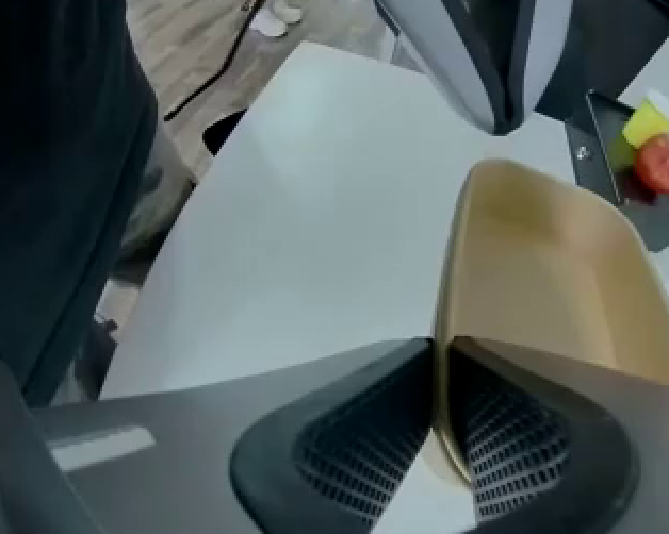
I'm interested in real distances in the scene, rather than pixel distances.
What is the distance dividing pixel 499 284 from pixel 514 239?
0.031 m

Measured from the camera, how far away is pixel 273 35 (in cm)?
157.5

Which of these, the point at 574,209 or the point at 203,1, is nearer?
the point at 574,209

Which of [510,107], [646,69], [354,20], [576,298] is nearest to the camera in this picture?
[510,107]

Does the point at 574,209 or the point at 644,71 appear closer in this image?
the point at 574,209

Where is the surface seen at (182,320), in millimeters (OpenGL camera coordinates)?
(-134, -50, -296)

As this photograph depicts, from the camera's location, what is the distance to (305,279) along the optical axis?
313 mm

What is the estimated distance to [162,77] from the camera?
4.721ft

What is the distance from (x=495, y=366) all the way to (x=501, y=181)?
0.363ft

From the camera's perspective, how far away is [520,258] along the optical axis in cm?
15.4

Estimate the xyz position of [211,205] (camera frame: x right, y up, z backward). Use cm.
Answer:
(-12.7, 5.8, -33.6)

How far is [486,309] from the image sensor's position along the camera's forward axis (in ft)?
0.478

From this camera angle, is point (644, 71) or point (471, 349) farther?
point (644, 71)

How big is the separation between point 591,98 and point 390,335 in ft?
1.543

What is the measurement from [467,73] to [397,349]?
0.102 metres

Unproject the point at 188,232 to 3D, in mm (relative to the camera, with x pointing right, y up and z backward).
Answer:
(-144, 28, -324)

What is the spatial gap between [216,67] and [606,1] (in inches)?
67.91

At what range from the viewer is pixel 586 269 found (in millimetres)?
151

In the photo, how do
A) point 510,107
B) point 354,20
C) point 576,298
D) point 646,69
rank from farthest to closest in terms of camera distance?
point 354,20
point 646,69
point 576,298
point 510,107

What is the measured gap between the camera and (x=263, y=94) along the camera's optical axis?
0.396 metres

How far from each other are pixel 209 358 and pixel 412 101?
1.306 feet

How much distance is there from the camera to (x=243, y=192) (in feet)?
1.121

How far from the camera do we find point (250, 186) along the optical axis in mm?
346
